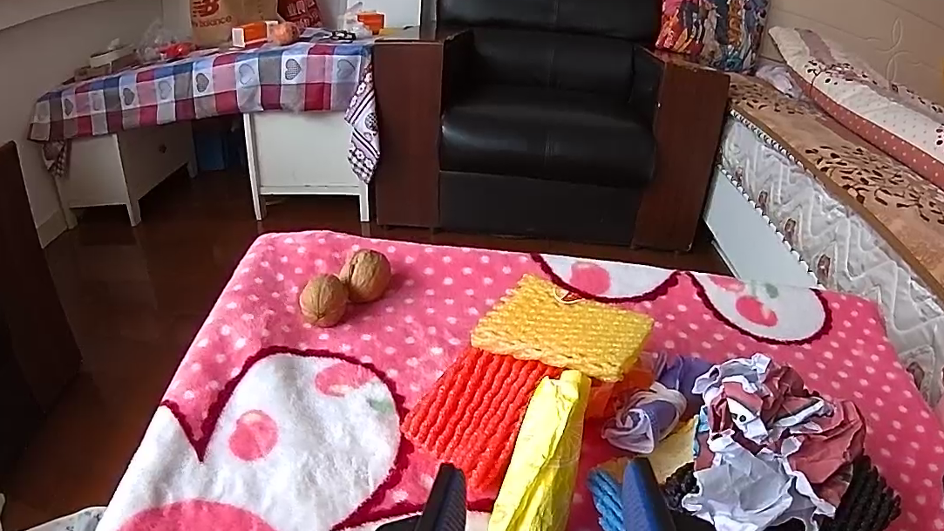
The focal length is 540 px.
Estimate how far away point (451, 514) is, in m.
0.100
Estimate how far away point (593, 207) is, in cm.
140.2
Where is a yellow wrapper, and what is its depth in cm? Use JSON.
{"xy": [538, 488], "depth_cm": 21.1}
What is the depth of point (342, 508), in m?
0.226
